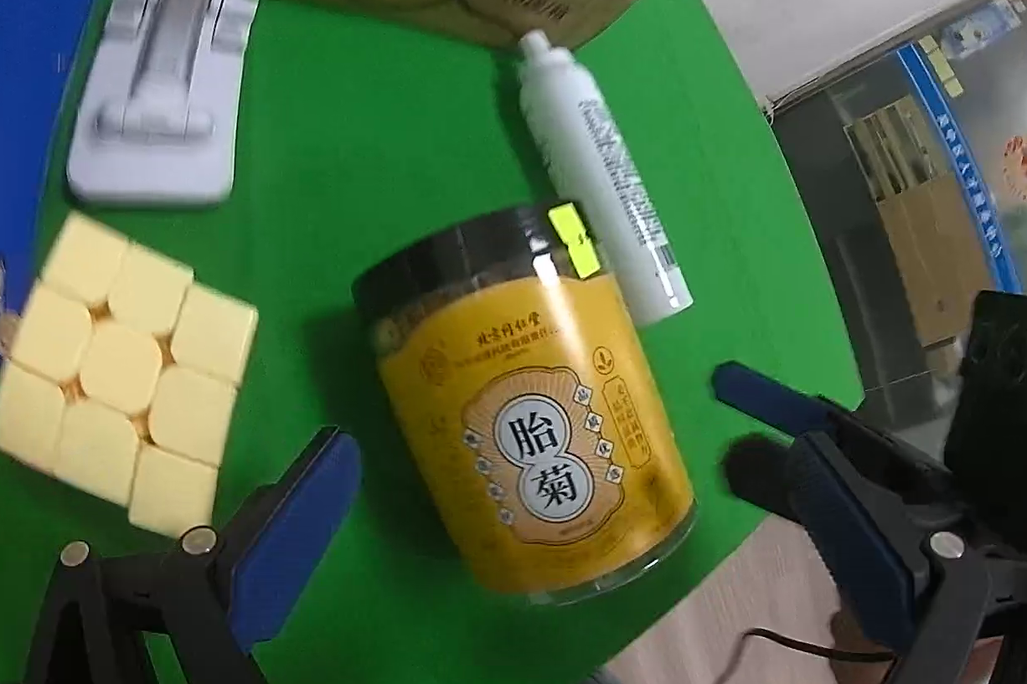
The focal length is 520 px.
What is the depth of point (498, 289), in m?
0.137
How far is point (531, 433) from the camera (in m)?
0.136
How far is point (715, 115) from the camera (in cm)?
51.0
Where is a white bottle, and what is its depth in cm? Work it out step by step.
Pixel: (610, 171)
Endpoints: (557, 194), (633, 160)
Apparent span = √((633 - 557)² + (194 - 160)²) = 83 px
Real span ≈ 4.3 cm
Distance from the camera = focal length × real span / apparent span = 520 × 4.3 / 83 = 26.9 cm
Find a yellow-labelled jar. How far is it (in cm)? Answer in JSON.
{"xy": [543, 414], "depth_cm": 13.7}
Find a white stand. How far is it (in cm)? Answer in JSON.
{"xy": [166, 79], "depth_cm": 12.8}
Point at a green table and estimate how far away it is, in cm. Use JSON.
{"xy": [367, 120], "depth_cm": 21.6}
